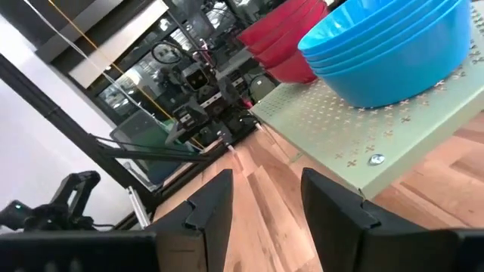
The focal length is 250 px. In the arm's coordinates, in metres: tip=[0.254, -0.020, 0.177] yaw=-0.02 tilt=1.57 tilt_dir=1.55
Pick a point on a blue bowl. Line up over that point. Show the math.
Blue bowl: at (404, 71)
Where the gripper would land: below the image
Error right in the image: about 0.099 m
Error up in the image: about 0.071 m
Image right, in the arm's axes = (cos(yaw), sin(yaw)) = (cos(-0.02), sin(-0.02)) = (1.000, -0.020)
Image up, in the arm's axes = (-sin(yaw), cos(yaw)) = (0.020, 1.000)
Move = error right * image right + error up * image up = 0.099 * (1.000, -0.020) + 0.071 * (0.020, 1.000) = (0.100, 0.069) m
New position = tip + move = (0.254, -0.020) + (0.100, 0.069) = (0.354, 0.049) m
Distance to move = sqrt(0.100^2 + 0.069^2) = 0.121 m
Already lined up (within 0.02 m)? 0.121 >= 0.02, so no
